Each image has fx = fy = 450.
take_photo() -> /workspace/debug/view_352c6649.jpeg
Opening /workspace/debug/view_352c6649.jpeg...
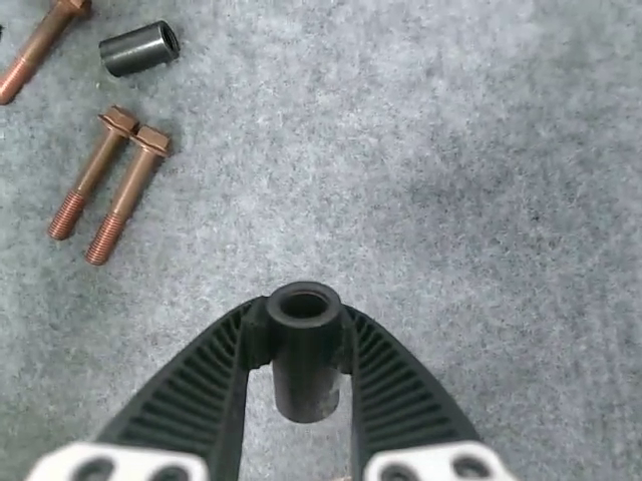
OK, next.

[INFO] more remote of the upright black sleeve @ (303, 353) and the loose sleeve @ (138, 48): the loose sleeve
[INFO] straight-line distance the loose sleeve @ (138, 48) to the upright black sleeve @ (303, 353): 18.0 cm
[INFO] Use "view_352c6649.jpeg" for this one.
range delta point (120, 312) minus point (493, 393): 3.0 cm
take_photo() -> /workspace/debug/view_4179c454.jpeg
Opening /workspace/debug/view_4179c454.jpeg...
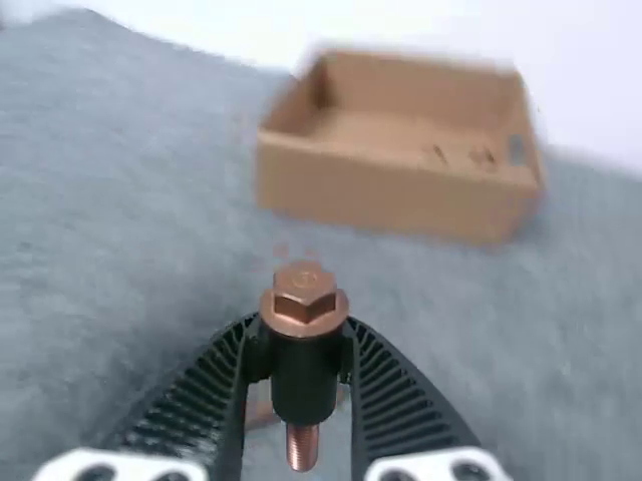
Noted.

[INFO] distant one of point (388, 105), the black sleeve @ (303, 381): point (388, 105)
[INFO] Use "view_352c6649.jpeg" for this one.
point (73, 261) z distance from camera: 23.6 cm
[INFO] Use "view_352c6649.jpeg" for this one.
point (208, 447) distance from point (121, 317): 17.2 cm
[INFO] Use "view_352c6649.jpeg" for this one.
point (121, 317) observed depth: 23.1 cm
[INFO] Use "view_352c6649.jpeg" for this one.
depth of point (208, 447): 8.0 cm
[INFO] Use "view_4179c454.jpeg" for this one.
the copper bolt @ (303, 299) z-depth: 10.7 cm
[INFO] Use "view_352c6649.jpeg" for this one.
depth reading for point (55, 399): 23.5 cm
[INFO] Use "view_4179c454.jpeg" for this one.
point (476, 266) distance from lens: 31.7 cm
